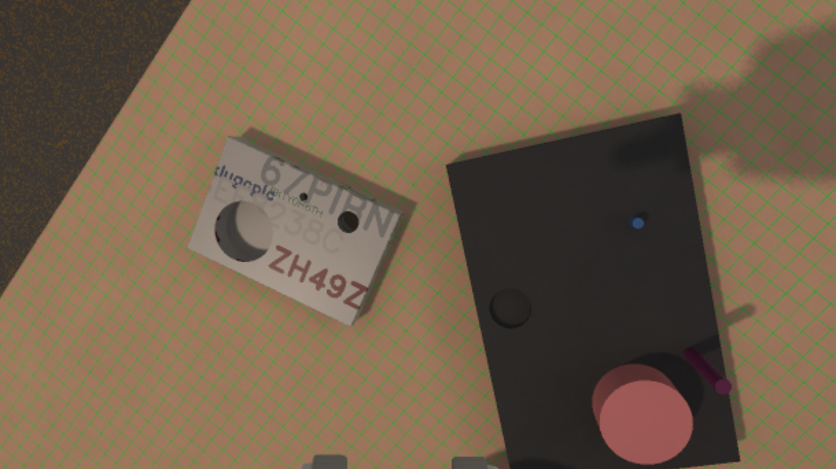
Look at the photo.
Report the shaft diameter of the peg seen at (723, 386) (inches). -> 0.2
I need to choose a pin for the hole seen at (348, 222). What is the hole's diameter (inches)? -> 0.4
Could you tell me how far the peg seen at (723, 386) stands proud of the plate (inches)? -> 1.5
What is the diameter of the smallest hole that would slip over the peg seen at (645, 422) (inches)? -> 1.4
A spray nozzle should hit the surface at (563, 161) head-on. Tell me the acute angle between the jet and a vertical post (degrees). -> 0
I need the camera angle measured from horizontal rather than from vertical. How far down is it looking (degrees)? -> 79
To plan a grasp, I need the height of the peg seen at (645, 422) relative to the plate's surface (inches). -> 0.7
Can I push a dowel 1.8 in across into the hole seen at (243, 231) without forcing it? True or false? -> False
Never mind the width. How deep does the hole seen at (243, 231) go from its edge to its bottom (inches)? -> 0.5
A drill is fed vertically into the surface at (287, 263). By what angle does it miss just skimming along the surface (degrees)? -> 90
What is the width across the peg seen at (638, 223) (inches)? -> 0.2
